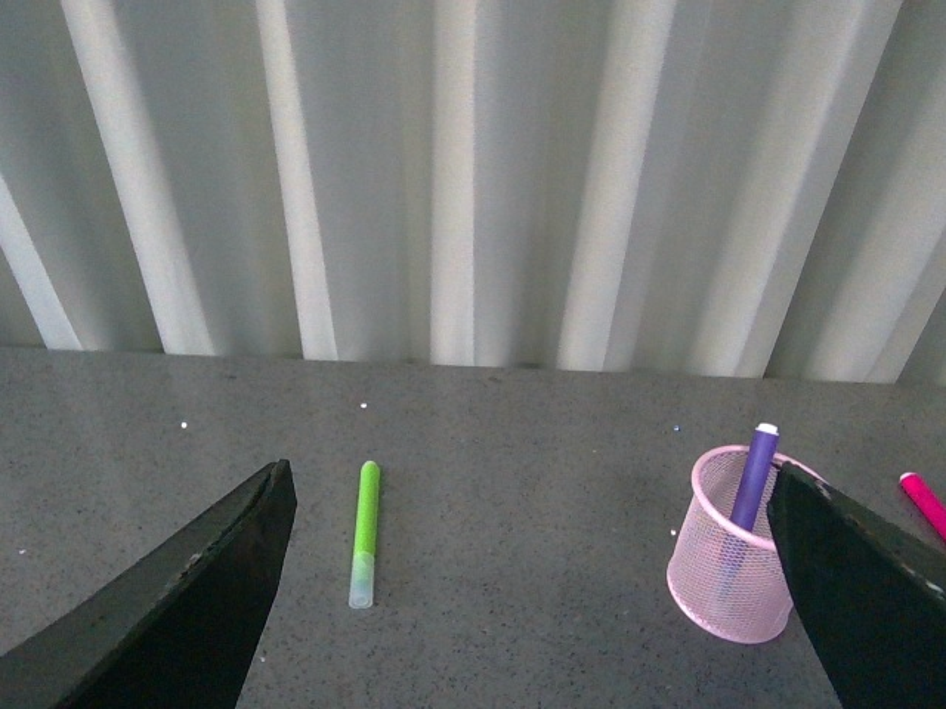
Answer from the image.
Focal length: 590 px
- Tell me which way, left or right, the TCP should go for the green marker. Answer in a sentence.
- To line up with the green marker, the gripper must shift left.
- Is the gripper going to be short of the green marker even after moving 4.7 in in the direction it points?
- yep
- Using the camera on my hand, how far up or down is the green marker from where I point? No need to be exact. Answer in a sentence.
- The TCP, moving up or down in the tool frame to center on the green marker, needs to go 10 in down.
